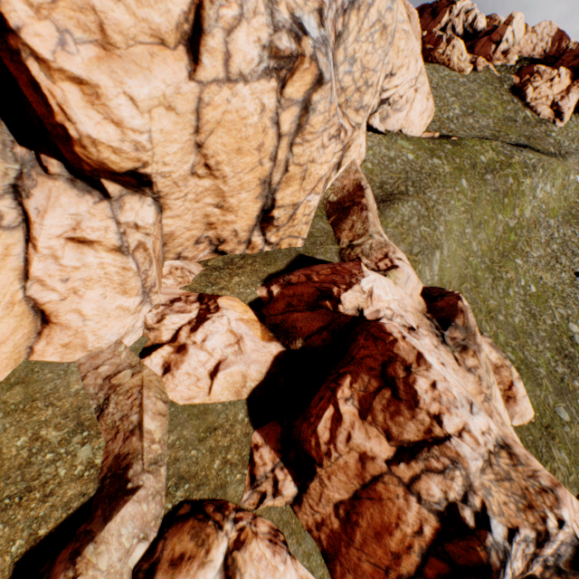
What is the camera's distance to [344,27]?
12922 millimetres

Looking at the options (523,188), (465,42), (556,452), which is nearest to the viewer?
(556,452)

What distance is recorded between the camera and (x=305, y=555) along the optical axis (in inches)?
461

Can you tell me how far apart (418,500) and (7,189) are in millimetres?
18869

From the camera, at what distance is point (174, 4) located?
862cm

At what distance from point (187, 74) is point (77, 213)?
252 inches

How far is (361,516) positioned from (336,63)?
20.0 meters

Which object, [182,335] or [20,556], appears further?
[182,335]

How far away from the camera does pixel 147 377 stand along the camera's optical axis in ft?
40.3

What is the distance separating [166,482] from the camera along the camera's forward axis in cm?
1113

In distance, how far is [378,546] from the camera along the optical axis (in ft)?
36.4

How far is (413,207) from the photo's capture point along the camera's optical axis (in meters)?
27.2

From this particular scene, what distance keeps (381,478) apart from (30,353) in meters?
14.8

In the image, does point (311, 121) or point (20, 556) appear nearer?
point (20, 556)

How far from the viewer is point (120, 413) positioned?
453 inches

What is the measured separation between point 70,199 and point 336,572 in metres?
17.7

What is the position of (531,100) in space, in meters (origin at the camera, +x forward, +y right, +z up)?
(57.69, 48.22, 37.59)

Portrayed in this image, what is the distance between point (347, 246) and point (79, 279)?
17.6 meters

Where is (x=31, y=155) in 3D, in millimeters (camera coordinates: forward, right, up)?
(10508, -9375, 4876)

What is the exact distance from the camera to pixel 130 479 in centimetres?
1030

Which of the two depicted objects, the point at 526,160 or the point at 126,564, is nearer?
the point at 126,564

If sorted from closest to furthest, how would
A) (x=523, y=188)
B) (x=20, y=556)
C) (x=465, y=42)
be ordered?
(x=20, y=556) < (x=523, y=188) < (x=465, y=42)

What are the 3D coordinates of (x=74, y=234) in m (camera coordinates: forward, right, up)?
(11.02, -8.18, 2.08)
